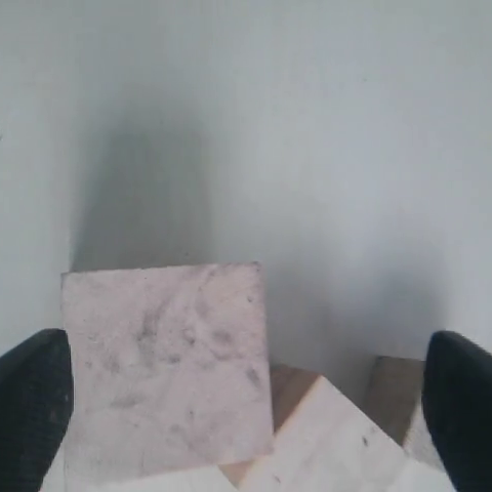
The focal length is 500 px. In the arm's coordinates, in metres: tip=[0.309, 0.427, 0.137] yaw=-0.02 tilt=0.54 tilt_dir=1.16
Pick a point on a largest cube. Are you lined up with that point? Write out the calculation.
Largest cube: at (165, 364)
Going straight down, the gripper lands at: (197, 337)
Offset right in the picture ~ -0.012 m
Offset up in the picture ~ -0.010 m
Picture right, in the arm's axes = (cos(yaw), sin(yaw)) = (cos(-0.02), sin(-0.02)) = (1.000, -0.020)
Picture up, in the arm's axes = (-sin(yaw), cos(yaw)) = (0.020, 1.000)
Move = offset right * picture right + offset up * picture up = -0.012 * (1.000, -0.020) + (-0.010) * (0.020, 1.000) = (-0.012, -0.010) m
Target = tip + move = (0.309, 0.427) + (-0.012, -0.010) = (0.297, 0.417) m
Distance to move = sqrt((-0.012)**2 + (-0.010)**2) = 0.016 m
Lined up (within 0.02 m)? 0.016 < 0.02, so yes
